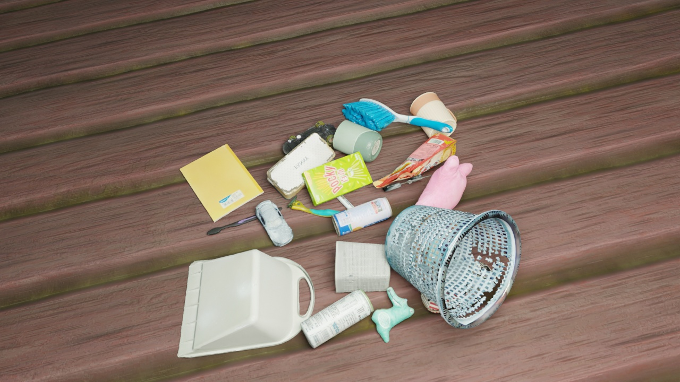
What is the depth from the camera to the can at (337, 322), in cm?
99.9
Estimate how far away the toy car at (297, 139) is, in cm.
129.2
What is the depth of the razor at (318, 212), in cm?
117.5
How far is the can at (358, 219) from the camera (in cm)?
113.8
